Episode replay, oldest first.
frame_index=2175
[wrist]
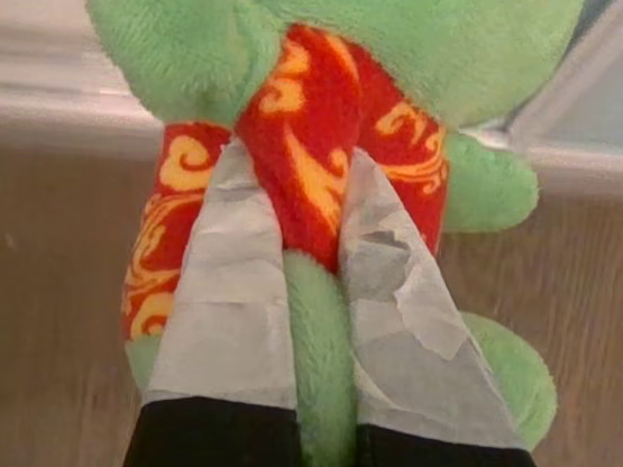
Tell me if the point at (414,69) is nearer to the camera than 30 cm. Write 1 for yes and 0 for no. 1
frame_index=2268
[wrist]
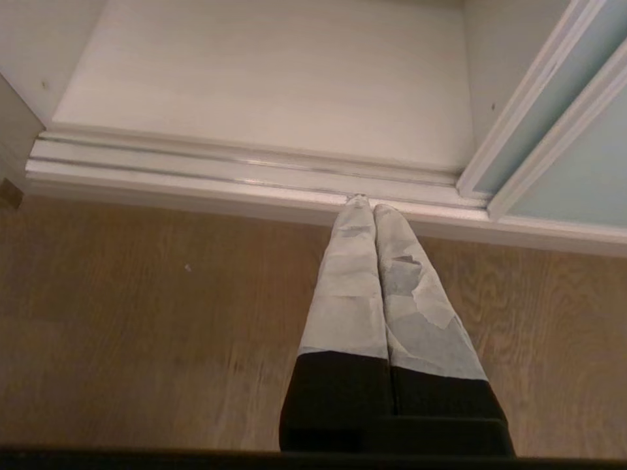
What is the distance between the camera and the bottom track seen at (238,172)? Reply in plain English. As far as I can tell, the bottom track seen at (238,172) is 76.4 cm from the camera.
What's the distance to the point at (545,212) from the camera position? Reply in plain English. From where the picture was taken, the point at (545,212) is about 71.6 cm away.
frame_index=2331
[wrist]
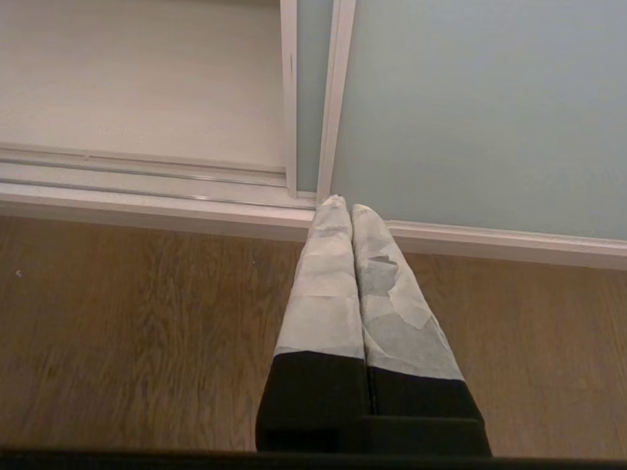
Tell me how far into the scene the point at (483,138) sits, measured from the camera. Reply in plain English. The range from the camera to the point at (483,138) is 53.0 cm.
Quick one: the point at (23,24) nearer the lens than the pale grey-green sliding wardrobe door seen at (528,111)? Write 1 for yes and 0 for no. 0
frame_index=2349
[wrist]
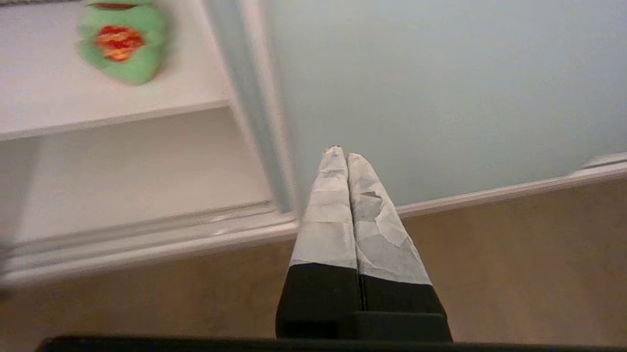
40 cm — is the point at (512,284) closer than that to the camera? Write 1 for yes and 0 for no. 0
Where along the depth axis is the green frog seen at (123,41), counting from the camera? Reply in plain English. The green frog seen at (123,41) has a depth from the camera of 49.3 cm.
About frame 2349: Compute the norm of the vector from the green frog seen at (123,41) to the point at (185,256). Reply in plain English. A straight line from the green frog seen at (123,41) to the point at (185,256) would be 64.4 cm long.
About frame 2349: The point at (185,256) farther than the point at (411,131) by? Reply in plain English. The depth offset of the point at (185,256) relative to the point at (411,131) is 36.6 cm.
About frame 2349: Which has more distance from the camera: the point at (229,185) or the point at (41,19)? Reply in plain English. When the point at (41,19) and the point at (229,185) are compared by camera distance, the farther is the point at (229,185).
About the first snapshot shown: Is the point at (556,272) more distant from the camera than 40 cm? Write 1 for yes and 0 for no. 1
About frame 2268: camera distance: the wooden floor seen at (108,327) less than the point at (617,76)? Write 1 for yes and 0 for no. 0
